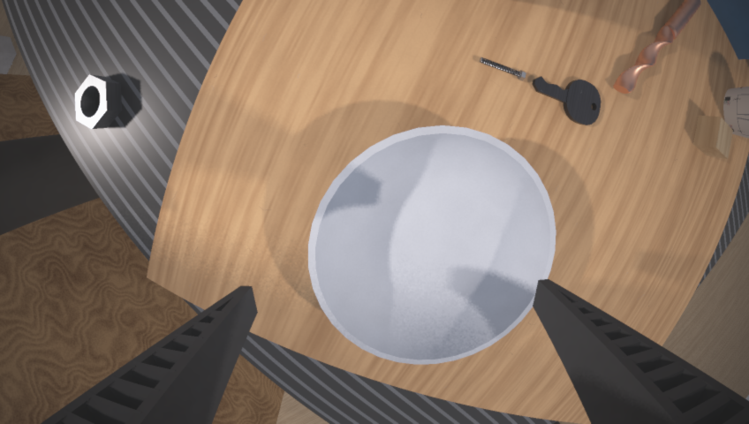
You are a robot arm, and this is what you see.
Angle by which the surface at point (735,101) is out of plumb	5 deg
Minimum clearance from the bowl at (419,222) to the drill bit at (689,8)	3 inches
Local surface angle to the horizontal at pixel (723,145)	0 deg
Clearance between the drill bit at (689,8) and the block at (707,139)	2 inches
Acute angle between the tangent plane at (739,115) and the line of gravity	5 deg
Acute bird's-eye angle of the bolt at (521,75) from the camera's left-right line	14 deg
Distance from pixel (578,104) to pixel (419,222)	4 inches
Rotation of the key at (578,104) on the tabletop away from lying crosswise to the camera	13 deg
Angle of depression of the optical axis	76 deg
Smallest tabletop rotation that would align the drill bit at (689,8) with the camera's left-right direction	42 deg
